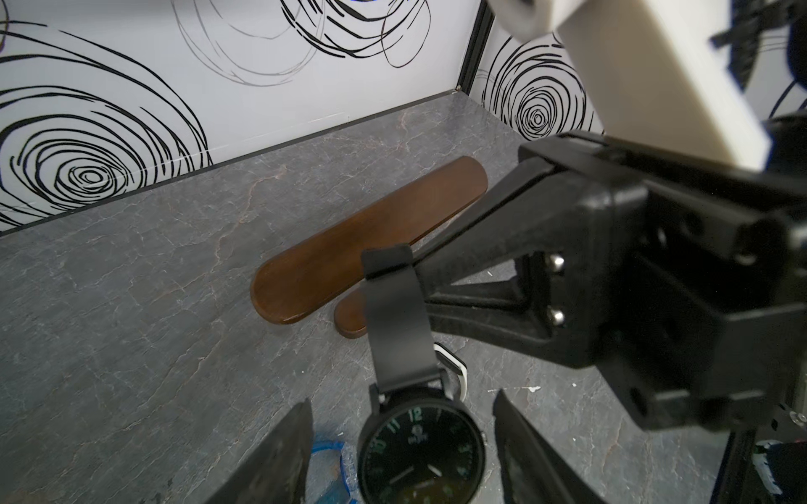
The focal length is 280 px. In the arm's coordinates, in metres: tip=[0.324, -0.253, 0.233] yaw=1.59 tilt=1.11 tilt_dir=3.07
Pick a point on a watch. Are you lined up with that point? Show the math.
Watch: at (421, 446)
Going straight down, the gripper lands at: (401, 414)
Error right in the image ≈ 0.004 m
Error up in the image ≈ -0.010 m
Image right, in the arm's axes = (cos(yaw), sin(yaw)) = (cos(1.59), sin(1.59)) = (-0.019, 1.000)
Image up, in the arm's axes = (-sin(yaw), cos(yaw)) = (-1.000, -0.019)
Move = error right × image right + error up × image up = 0.004 × (-0.019, 1.000) + (-0.010) × (-1.000, -0.019) = (0.010, 0.004) m
Target = tip + move = (0.324, -0.253) + (0.010, 0.004) = (0.334, -0.249) m
Length of the move = √(0.010² + 0.004²) = 0.011 m
Lined up (within 0.02 m)? 0.011 < 0.02, so yes
